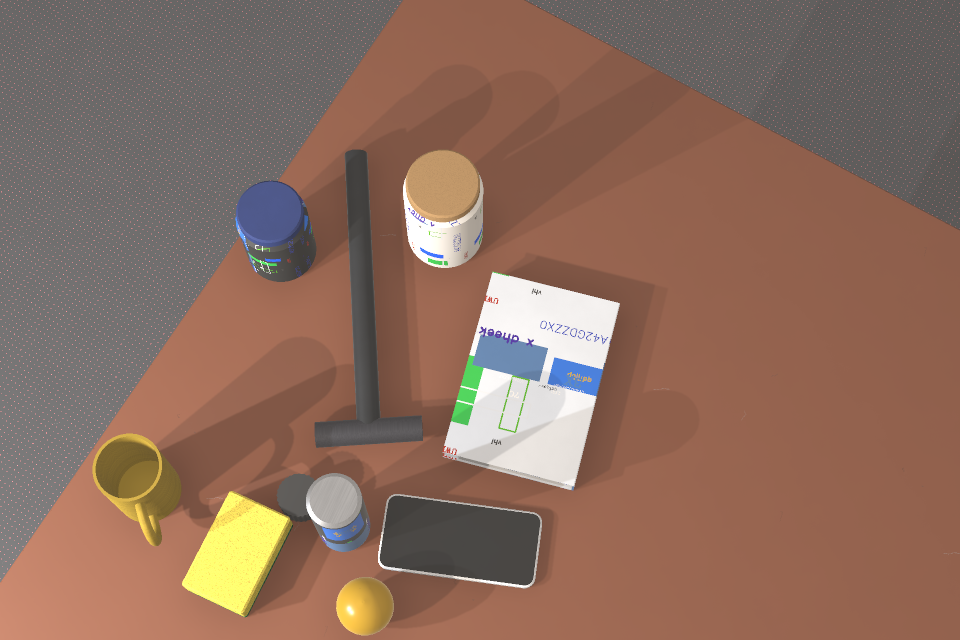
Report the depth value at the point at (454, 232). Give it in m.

1.61 metres.

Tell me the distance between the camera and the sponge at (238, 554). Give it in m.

1.58 metres.

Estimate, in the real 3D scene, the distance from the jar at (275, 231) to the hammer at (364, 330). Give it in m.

0.15 metres.

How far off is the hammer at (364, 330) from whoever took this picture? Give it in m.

1.66 metres.

